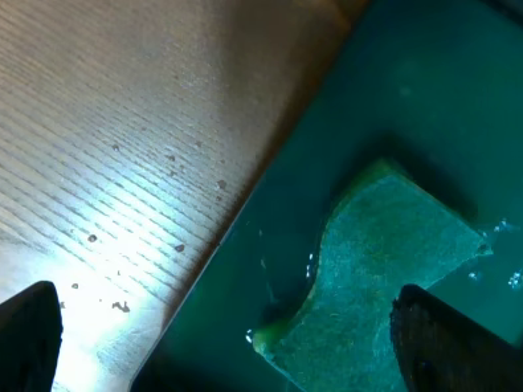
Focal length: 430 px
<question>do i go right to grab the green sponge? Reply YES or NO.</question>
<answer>YES</answer>
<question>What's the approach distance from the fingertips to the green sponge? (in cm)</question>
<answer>Approx. 9.3 centimetres.</answer>
